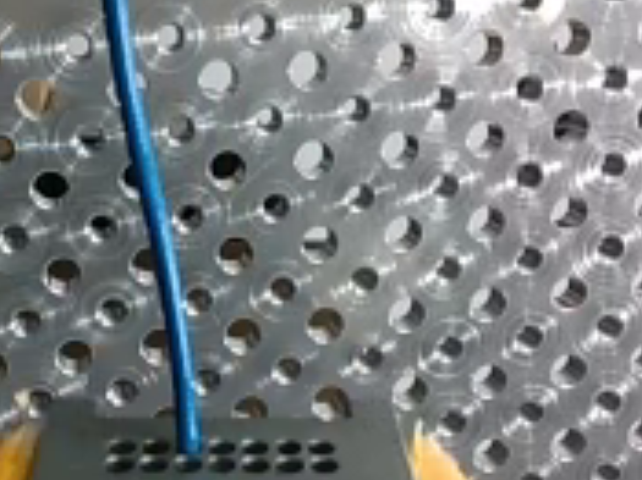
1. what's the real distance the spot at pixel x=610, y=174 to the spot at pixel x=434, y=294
5.0 centimeters
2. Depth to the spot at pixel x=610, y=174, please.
27.2 centimeters
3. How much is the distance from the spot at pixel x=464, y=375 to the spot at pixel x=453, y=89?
7.0 centimeters
